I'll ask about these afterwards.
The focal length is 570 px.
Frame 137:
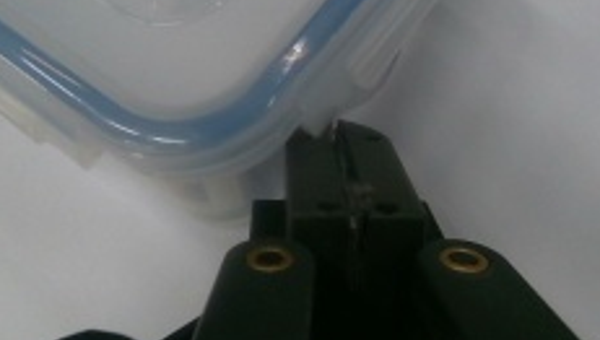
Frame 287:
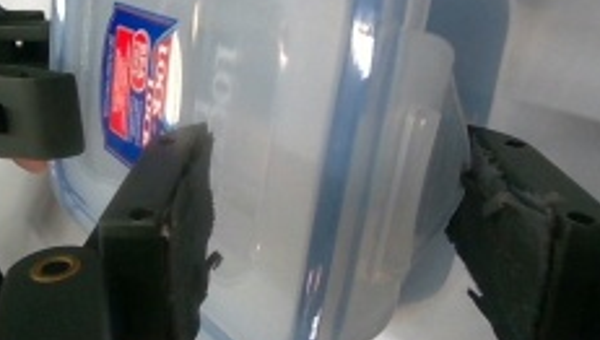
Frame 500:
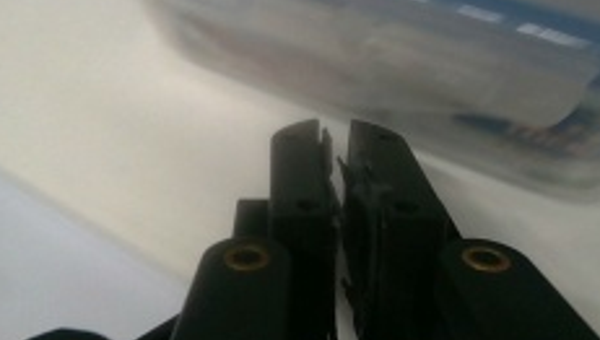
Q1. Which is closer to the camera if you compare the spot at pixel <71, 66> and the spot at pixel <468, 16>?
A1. spot at pixel <468, 16>

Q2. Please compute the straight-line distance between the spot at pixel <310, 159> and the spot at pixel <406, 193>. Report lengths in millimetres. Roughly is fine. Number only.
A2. 18

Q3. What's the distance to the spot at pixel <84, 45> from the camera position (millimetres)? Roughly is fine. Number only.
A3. 150

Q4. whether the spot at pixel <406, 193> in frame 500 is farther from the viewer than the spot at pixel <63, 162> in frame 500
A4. nope

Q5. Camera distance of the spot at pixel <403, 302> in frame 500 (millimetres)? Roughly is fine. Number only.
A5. 76

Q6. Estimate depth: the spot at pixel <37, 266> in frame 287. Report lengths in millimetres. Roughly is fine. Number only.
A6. 65

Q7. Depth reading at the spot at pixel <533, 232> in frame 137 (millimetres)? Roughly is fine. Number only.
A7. 121

